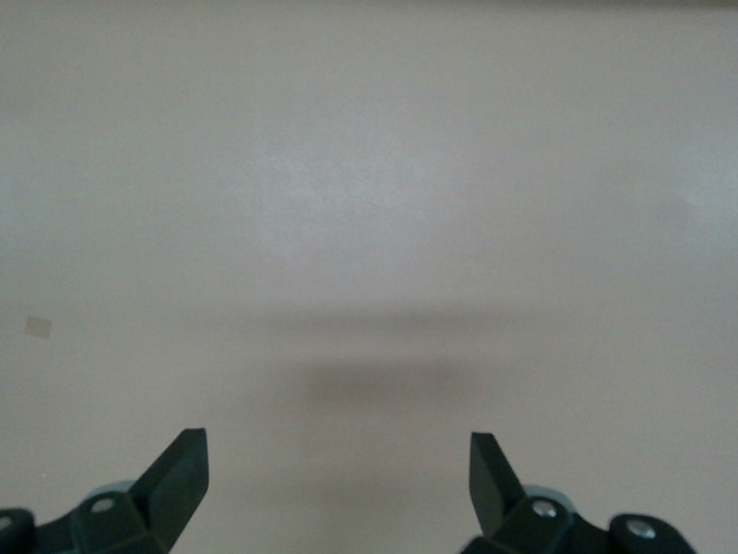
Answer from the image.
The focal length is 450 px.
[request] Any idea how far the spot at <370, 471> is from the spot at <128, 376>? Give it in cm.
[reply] approx. 33.2cm
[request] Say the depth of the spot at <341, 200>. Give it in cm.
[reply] approx. 54.9cm
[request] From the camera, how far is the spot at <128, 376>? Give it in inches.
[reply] approx. 22.0in
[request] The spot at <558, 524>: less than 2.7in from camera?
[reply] no
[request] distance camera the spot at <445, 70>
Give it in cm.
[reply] approx. 54.0cm
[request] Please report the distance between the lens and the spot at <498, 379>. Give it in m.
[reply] approx. 0.575m
